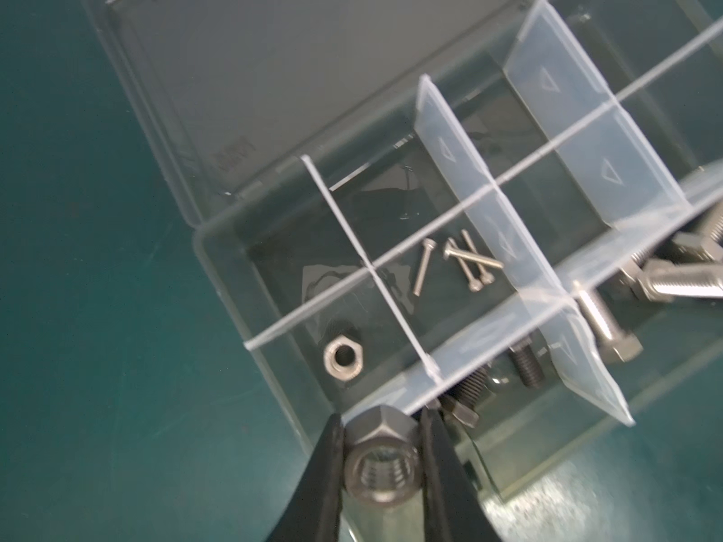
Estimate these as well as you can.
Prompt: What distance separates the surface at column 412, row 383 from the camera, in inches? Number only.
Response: 6.6

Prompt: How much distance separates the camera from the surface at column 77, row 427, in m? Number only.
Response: 0.221

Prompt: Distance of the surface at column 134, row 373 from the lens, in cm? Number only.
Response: 21.9

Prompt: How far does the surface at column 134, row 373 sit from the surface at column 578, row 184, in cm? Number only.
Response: 32.2

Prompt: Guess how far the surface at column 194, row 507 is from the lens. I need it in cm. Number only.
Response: 21.1

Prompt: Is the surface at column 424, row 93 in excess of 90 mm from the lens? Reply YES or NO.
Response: YES

